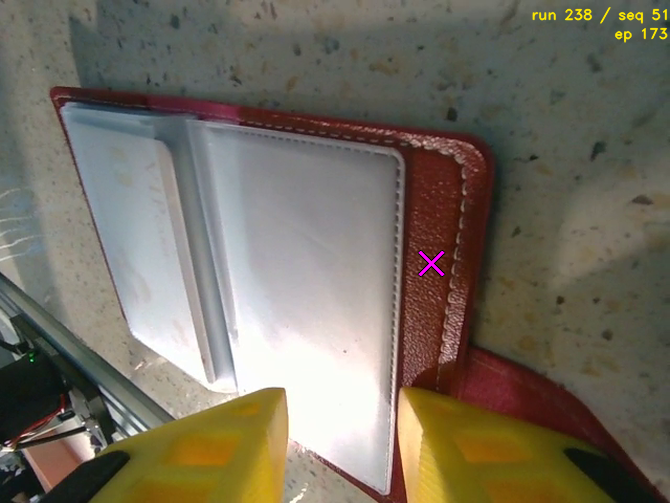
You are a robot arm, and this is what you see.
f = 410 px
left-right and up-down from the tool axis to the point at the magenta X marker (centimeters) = right 1.6, up 3.8
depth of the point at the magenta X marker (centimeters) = 7.4
